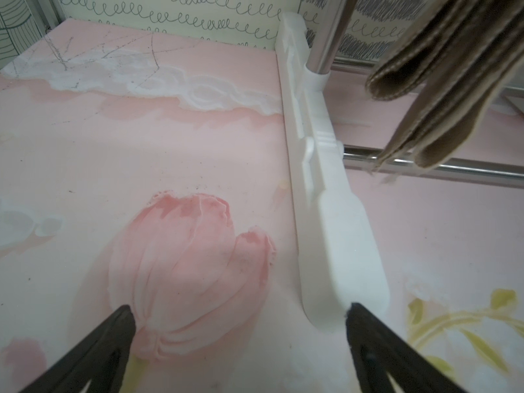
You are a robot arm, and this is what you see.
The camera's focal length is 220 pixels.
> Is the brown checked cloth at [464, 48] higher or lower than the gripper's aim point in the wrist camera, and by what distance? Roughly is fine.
up 10cm
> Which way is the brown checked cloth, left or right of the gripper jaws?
right
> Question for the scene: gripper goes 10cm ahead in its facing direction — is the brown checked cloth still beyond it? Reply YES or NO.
NO
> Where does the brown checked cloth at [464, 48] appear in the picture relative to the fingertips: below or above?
above
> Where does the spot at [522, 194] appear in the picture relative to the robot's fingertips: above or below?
above
